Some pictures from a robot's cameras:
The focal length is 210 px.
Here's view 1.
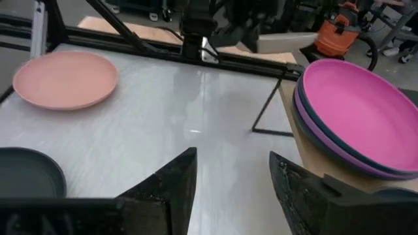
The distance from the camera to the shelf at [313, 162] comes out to 0.28 m.
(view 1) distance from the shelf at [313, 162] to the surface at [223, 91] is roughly 0.34 m
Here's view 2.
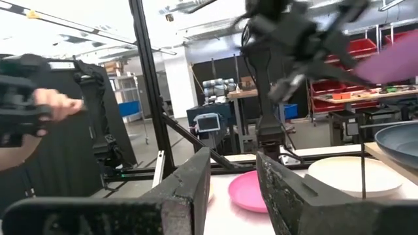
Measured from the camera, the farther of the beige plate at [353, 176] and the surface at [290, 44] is the beige plate at [353, 176].
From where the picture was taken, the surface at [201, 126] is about 2.73 m away.
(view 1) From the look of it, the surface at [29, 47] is 0.52 m from the camera.
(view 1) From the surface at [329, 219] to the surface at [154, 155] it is 0.37 m.
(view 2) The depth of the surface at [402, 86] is 2.65 m.
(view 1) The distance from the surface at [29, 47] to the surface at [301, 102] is 0.64 m.
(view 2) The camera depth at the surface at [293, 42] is 0.30 m.
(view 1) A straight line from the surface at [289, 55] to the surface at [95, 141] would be 0.71 m long.
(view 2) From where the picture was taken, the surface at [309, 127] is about 3.73 m away.
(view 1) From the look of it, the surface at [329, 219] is 0.06 m from the camera.
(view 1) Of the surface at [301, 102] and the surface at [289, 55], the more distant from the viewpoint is the surface at [289, 55].
